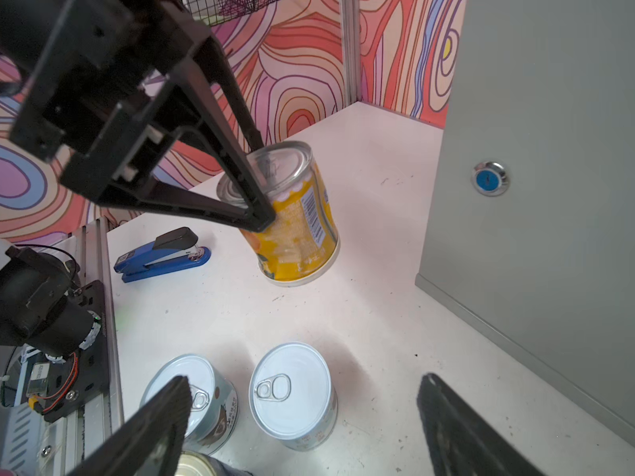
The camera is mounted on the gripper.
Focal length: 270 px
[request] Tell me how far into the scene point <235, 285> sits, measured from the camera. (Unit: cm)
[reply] 39.8 centimetres
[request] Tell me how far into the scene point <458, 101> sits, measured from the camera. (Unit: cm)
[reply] 19.5 centimetres
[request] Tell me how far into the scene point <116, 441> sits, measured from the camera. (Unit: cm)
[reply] 5.9 centimetres
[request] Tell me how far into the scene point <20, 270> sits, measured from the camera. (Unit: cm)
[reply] 27.8 centimetres
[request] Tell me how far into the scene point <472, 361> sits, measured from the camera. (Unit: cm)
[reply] 28.7 centimetres
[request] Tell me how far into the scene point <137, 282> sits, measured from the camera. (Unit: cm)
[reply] 43.4 centimetres
